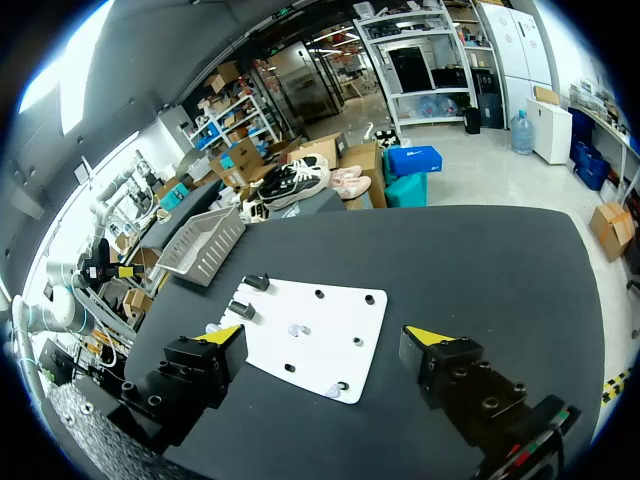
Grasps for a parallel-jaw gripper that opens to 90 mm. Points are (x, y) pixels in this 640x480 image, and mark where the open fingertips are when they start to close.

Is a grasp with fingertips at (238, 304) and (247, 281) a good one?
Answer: No

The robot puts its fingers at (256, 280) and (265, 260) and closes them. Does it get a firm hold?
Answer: No

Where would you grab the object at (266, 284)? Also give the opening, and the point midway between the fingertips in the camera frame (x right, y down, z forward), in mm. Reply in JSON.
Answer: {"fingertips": [[245, 286], [275, 284]], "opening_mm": 77, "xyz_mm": [-123, 65, 383]}

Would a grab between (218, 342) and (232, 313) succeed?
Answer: No

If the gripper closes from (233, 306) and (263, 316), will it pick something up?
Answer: Yes

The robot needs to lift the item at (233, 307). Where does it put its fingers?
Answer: [[234, 326], [248, 296]]

